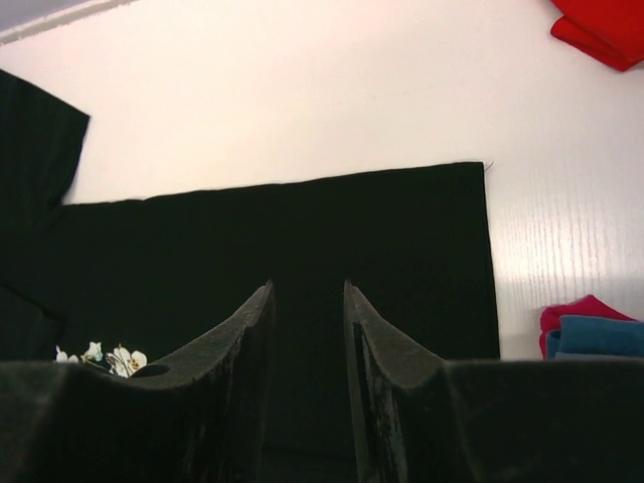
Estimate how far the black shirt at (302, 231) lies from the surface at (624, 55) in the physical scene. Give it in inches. 9.6 inches
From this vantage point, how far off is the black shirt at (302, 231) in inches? 12.7 inches
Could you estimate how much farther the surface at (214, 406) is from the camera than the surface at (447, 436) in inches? 1.2 inches
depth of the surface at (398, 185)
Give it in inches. 11.7 inches
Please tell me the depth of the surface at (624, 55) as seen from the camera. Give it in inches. 9.5 inches
